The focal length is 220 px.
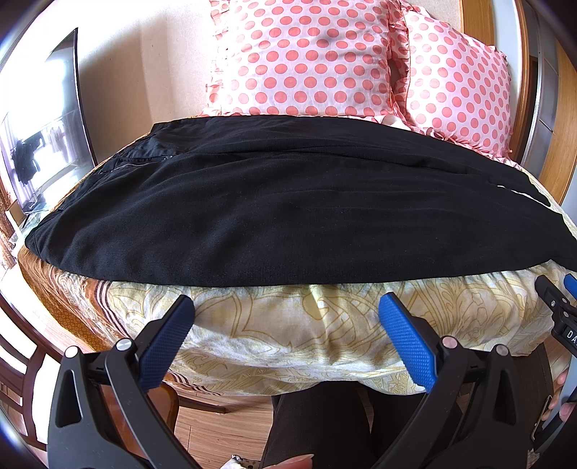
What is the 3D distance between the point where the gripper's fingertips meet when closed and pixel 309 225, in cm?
5.1

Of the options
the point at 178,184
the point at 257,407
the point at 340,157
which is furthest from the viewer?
the point at 257,407

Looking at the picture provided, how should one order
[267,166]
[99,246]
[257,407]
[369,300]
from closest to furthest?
[369,300] → [99,246] → [267,166] → [257,407]

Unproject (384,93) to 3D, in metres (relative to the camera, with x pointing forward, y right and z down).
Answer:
(0.411, 0.228, -0.338)

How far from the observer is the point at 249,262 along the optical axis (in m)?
0.125

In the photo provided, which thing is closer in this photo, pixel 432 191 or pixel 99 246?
pixel 99 246

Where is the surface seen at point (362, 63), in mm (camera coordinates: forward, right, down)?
(373, 170, -395)

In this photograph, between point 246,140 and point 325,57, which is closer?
point 246,140

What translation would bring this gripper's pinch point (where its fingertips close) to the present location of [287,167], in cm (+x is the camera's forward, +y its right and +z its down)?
(8.9, 0.0, -10.5)

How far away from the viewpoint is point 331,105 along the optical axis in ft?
1.388

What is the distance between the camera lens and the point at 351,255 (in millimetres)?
130

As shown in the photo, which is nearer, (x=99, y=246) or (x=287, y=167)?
(x=99, y=246)

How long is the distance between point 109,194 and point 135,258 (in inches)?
4.89

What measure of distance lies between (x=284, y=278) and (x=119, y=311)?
11.2 centimetres

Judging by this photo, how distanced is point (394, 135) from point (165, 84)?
67.0 centimetres

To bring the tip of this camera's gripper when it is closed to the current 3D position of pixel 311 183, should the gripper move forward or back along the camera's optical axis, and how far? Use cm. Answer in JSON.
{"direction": "forward", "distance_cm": 7.1}

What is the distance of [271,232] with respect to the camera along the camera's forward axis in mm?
147

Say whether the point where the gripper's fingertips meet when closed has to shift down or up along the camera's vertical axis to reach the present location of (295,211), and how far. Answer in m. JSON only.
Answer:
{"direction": "up", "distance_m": 0.053}

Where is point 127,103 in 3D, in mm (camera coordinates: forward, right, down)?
(522, -564, -468)

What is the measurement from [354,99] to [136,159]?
447 millimetres

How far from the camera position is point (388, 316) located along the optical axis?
3.75 inches

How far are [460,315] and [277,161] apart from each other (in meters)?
0.214

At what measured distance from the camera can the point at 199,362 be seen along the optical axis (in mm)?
127

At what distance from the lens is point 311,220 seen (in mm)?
158

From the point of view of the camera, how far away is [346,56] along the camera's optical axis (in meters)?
0.367

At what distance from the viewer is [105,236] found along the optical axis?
140mm

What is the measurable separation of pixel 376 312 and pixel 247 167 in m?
0.179
